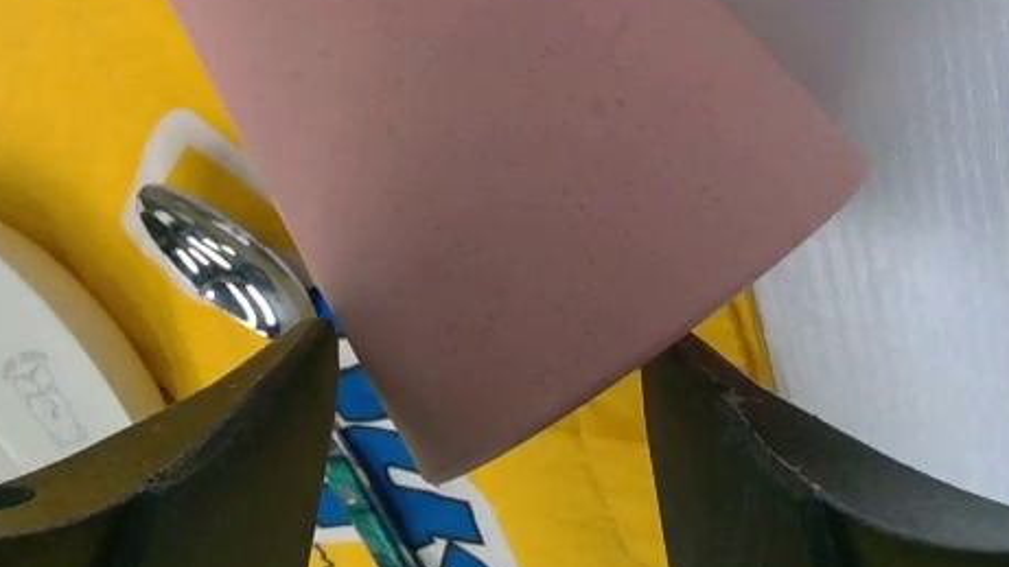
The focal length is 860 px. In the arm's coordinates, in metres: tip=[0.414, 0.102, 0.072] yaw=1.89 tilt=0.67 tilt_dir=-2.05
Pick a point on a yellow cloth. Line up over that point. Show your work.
Yellow cloth: at (1, 53)
Going straight down, the gripper lands at: (488, 336)
Gap right in the picture ≈ -0.207 m
Gap up in the picture ≈ 0.017 m
Picture right, in the arm's axes = (cos(yaw), sin(yaw)) = (cos(1.89), sin(1.89)) = (-0.314, 0.949)
Picture up, in the arm's axes = (-sin(yaw), cos(yaw)) = (-0.949, -0.314)
Move = gap right × picture right + gap up × picture up = -0.207 × (-0.314, 0.949) + 0.017 × (-0.949, -0.314) = (0.049, -0.202) m
Goal = tip + move = (0.414, 0.102) + (0.049, -0.202) = (0.463, -0.100) m
Distance to move = √(0.049² + (-0.202)²) = 0.208 m
Lined up before moving (within 0.02 m)? 0.208 ≥ 0.02, so no
